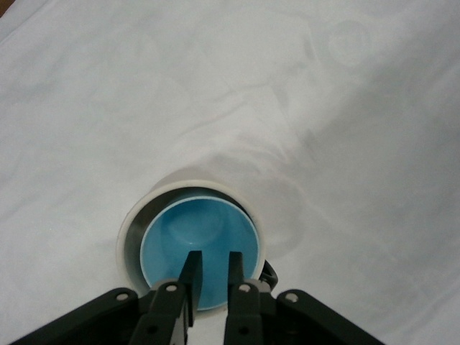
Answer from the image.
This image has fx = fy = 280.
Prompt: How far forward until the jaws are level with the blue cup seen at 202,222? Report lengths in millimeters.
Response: 75 millimeters

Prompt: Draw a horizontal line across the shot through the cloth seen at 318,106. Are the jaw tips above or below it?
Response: Below

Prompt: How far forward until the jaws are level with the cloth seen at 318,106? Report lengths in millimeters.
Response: 106 millimeters

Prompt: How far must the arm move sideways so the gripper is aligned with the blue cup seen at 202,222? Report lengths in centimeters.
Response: Left 1.5 centimeters

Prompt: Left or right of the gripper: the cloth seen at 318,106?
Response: Right

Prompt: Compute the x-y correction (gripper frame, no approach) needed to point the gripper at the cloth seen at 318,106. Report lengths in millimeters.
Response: Right 91 millimeters; up 118 millimeters

